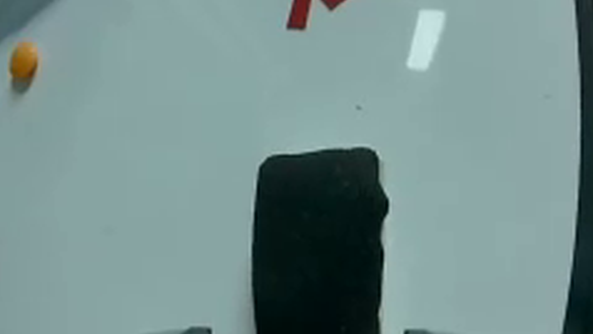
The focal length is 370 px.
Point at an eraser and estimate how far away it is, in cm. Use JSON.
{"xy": [320, 282], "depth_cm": 15.0}
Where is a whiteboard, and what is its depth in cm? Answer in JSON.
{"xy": [153, 61], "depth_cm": 22.2}
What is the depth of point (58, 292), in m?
0.210
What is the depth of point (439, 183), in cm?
17.4
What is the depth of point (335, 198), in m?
0.153
